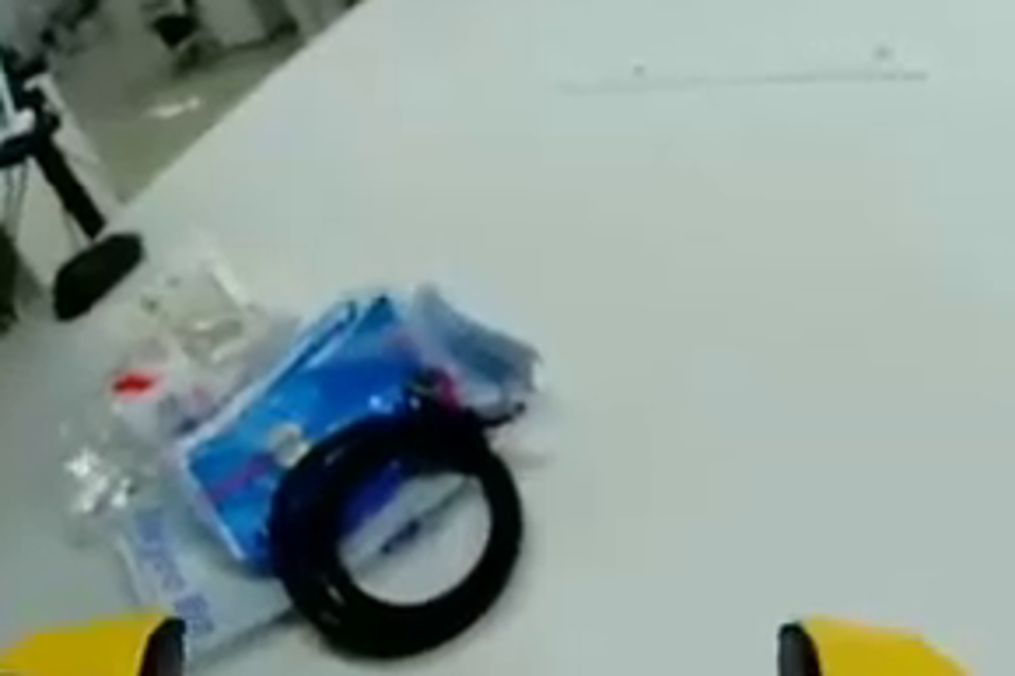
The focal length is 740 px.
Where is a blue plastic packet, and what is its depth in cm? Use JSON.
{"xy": [383, 348], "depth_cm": 35.1}
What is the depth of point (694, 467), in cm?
28.2
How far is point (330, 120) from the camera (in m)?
0.706
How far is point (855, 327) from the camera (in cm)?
30.6
